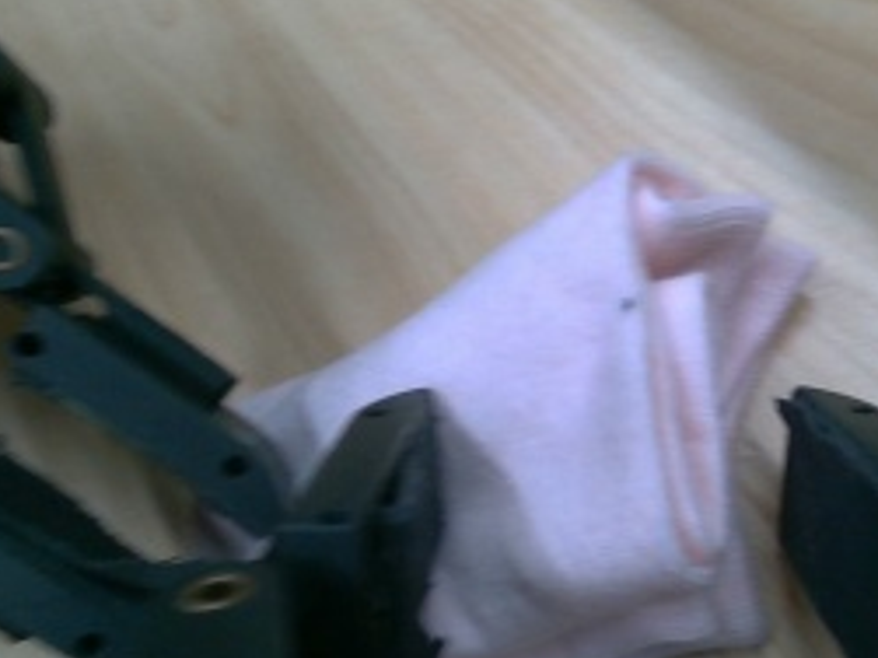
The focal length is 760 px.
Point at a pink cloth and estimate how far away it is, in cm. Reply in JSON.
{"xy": [589, 351], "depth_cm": 8.1}
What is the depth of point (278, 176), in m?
0.164
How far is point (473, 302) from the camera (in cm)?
9.0
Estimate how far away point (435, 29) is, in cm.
17.1
